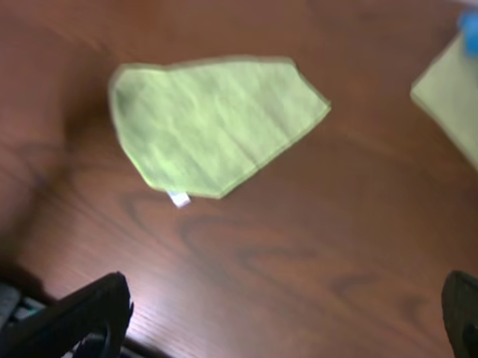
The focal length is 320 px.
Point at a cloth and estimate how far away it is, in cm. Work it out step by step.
Pixel: (211, 114)
Opposite edges: (118, 135), (319, 120)
Apparent size = sqrt((319 - 118)^2 + (135 - 120)^2) = 202 px
True size ≈ 32.2 cm
Depth = focal length * true size / apparent size = 320 * 32.2 / 202 = 51.0 cm
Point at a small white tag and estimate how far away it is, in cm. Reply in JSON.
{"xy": [180, 199], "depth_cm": 48.4}
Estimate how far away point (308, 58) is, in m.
0.555
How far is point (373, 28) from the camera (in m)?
0.570
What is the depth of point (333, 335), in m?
0.423
